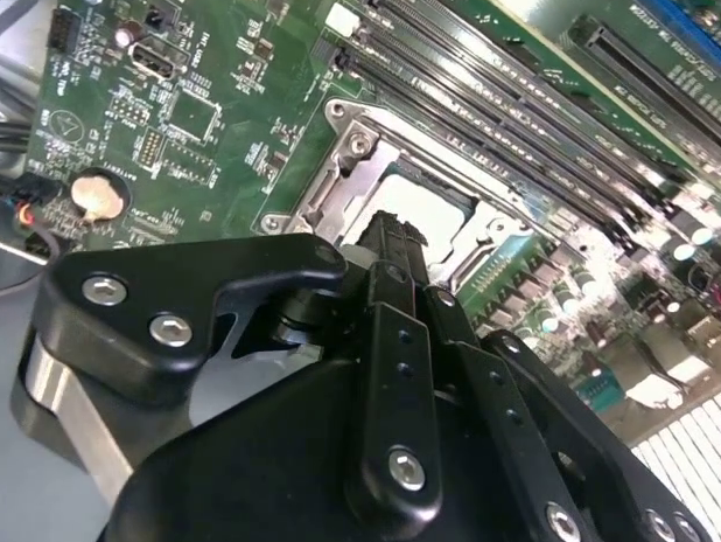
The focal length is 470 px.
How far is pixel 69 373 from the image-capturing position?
0.07 meters

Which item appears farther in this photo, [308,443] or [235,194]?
[235,194]

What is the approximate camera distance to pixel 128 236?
0.20 m

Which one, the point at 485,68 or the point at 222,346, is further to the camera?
the point at 485,68

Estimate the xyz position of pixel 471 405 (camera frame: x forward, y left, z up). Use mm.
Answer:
(86, -21, -25)

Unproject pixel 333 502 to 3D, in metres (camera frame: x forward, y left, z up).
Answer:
(0.061, 0.004, -0.030)

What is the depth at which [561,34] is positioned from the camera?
157mm

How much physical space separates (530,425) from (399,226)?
8.3 cm

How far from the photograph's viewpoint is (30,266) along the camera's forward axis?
0.637 feet

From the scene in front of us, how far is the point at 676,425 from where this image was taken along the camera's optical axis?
223 mm

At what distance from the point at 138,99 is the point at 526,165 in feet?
0.49

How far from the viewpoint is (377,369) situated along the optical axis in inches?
3.10

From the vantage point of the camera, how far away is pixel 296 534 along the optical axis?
55 millimetres

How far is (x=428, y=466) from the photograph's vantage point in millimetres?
65

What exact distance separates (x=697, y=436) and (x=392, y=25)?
0.733 feet

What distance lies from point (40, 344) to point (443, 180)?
0.15 m

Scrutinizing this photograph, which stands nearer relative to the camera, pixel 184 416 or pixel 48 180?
pixel 184 416

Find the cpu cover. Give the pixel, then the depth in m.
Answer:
(351, 152), 0.174 m
